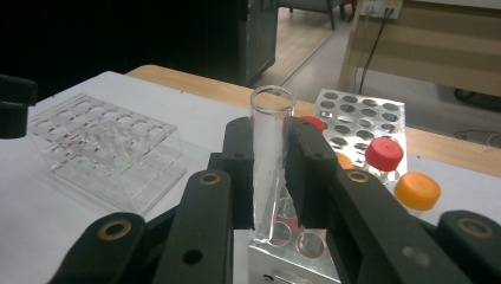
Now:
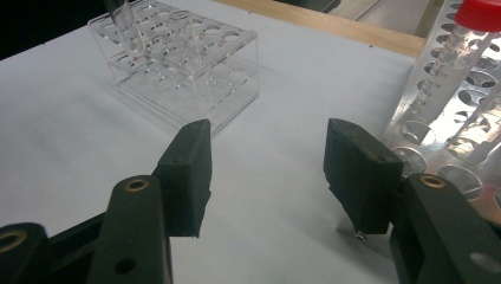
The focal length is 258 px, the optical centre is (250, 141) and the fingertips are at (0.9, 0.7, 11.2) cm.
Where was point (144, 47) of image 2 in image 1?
[76, 144]
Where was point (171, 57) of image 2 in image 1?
[101, 154]
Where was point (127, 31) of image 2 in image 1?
[60, 128]
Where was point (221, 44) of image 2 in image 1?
[146, 138]
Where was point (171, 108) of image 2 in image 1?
[104, 192]
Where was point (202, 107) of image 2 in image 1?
[132, 191]
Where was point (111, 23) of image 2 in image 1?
[46, 120]
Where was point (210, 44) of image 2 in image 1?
[137, 139]
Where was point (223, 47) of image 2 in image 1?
[148, 141]
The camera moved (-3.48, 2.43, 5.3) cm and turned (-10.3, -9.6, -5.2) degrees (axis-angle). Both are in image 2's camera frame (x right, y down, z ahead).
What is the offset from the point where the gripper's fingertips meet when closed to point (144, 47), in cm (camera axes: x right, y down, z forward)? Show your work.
In image 1: (76, 144)
Lens distortion: small
Corrected for the turn = (76, 144) rotated by (10.3, 9.6, 5.2) degrees = (133, 86)
Parallax in y = 86 - 47 = 39 px
Pixels from centre = 86 - 141 = -55 px
Depth = (focal length * move down - pixels from centre * move ahead) / parallax = (258 * 2.43 - (-55) * 5.3) / 39 = (626.94 - (-291.5)) / 39 = 918.44 / 39 = 23.5 cm
Right of the camera = (x - centre x) * depth / focal length = (144 - 250) * 23.5 / 258 = -9.7 cm
Down from the camera = (y - centre y) * depth / focal length = (47 - 141) * 23.5 / 258 = -8.6 cm
Offset = (right, down, depth) - fingertips = (-9.7, -8.6, 23.5) - (0.9, 0.7, 11.2) = (-10.6, -9.3, 12.3) cm
Would the fingertips close on that exact spot? no
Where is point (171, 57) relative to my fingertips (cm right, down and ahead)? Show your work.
In image 1: (101, 154)
Lens distortion: small
Corrected for the turn = (101, 154) rotated by (10.3, 9.6, 5.2) degrees = (154, 97)
Parallax in y = 97 - 57 = 40 px
Pixels from centre = 97 - 141 = -44 px
Depth = (focal length * move down - pixels from centre * move ahead) / parallax = (258 * 2.43 - (-44) * 5.3) / 40 = (626.94 - (-233.2)) / 40 = 860.14 / 40 = 21.5 cm
Right of the camera = (x - centre x) * depth / focal length = (171 - 250) * 21.5 / 258 = -6.6 cm
Down from the camera = (y - centre y) * depth / focal length = (57 - 141) * 21.5 / 258 = -7.0 cm
Offset = (right, down, depth) - fingertips = (-6.6, -7.0, 21.5) - (0.9, 0.7, 11.2) = (-7.5, -7.7, 10.3) cm
Would the fingertips close on that exact spot? no
